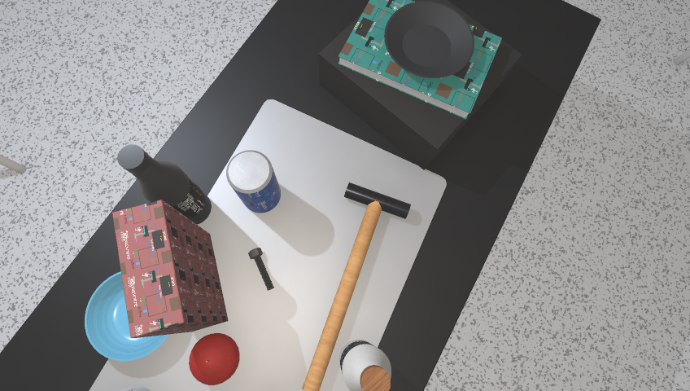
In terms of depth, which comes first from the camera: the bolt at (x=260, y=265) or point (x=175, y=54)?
the bolt at (x=260, y=265)
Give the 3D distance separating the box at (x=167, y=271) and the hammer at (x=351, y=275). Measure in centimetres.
28 cm
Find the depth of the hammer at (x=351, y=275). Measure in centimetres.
65 cm
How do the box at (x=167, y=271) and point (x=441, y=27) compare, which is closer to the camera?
the box at (x=167, y=271)
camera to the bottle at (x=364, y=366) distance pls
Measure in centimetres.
44 cm
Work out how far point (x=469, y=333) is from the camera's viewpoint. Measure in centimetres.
135 cm
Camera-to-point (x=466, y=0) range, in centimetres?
84 cm
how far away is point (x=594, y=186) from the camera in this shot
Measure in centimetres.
152 cm
